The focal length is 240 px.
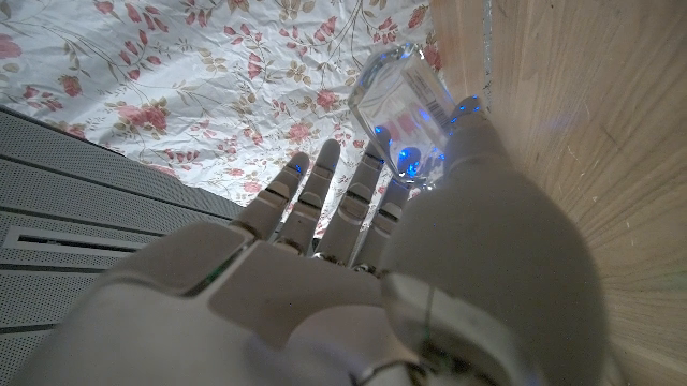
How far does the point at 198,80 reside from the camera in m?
0.533

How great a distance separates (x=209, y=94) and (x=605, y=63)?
65.1cm

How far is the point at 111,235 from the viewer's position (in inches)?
44.64

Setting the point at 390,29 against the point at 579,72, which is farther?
the point at 390,29

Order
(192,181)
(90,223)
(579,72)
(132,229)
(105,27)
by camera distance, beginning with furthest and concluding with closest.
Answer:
(132,229) → (90,223) → (192,181) → (105,27) → (579,72)

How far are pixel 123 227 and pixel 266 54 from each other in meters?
1.218

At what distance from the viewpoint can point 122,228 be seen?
1179mm

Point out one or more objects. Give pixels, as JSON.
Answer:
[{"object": "shaker", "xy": [399, 107]}]

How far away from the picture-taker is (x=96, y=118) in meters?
0.552

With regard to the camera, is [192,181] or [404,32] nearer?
[404,32]

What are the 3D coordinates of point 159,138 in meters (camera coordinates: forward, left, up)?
(0.617, 0.483, 0.149)

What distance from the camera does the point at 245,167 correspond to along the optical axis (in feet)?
2.512

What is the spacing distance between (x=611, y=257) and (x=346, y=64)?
0.541 meters

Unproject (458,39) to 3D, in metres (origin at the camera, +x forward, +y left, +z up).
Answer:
(0.414, -0.192, 0.259)

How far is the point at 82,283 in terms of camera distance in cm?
101.4

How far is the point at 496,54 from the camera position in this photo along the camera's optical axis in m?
0.298

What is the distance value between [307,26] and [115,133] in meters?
0.532

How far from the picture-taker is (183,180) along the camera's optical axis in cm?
74.2
